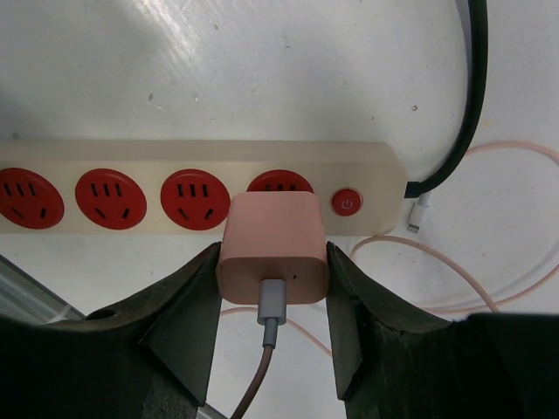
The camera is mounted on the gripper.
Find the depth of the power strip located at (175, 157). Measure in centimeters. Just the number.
17.3
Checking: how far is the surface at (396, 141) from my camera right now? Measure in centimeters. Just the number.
19.5
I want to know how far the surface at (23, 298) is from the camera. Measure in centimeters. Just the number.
25.5
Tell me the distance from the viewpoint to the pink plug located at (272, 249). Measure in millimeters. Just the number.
126
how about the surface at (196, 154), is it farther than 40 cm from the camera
no
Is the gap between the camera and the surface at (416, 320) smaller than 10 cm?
yes
